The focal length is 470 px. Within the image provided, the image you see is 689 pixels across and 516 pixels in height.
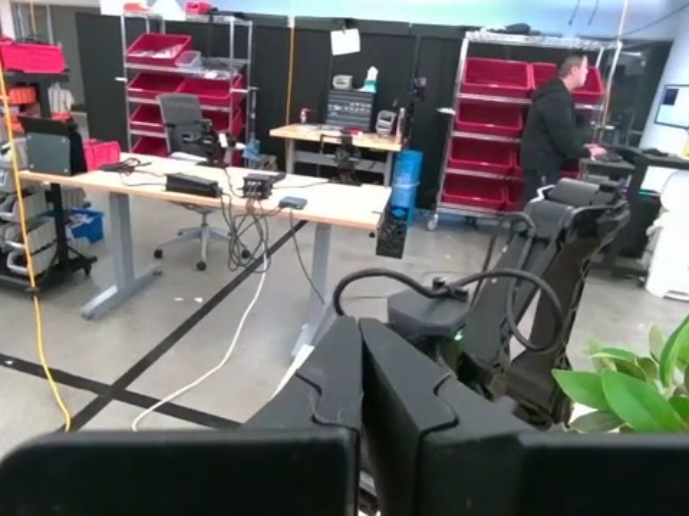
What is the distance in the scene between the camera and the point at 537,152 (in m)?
3.744

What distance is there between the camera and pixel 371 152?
452.9 centimetres

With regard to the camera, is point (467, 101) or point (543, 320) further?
point (467, 101)

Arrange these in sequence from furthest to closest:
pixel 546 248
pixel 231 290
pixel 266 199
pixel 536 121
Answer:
pixel 536 121 → pixel 231 290 → pixel 266 199 → pixel 546 248

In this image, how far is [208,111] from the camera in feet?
15.344

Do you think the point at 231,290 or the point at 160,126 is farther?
the point at 160,126

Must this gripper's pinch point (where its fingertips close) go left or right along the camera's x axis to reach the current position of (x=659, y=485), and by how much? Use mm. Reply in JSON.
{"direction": "right", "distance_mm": 21}

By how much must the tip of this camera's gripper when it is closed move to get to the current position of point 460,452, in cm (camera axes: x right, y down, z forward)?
(0.8, 0.0, -6.1)

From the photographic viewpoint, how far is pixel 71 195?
2729 mm

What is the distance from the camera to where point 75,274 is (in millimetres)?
2878

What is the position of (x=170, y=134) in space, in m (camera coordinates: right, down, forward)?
(-1.107, -0.787, 2.880)

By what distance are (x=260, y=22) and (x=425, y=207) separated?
2.511 m

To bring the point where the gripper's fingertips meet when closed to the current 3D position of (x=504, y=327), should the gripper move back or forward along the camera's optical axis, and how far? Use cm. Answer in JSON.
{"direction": "forward", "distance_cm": 36.4}

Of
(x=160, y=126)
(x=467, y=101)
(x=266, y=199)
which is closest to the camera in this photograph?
(x=266, y=199)

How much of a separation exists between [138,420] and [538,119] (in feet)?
11.240

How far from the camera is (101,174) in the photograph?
7.371 ft

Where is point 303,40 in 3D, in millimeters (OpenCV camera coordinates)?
(-420, -2206, 4695)

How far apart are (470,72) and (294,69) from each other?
1.731 metres

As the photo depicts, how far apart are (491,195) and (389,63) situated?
1631 mm

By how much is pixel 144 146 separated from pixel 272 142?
4.517ft

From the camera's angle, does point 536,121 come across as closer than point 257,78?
Yes

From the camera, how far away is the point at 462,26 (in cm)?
441.8

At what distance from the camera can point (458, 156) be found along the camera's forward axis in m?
4.449

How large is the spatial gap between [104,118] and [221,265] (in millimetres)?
2877

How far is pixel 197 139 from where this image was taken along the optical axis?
2.559 metres

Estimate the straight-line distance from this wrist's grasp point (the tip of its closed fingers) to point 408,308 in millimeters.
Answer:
296

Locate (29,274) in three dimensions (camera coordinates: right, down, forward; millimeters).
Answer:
(-1657, 86, 2328)
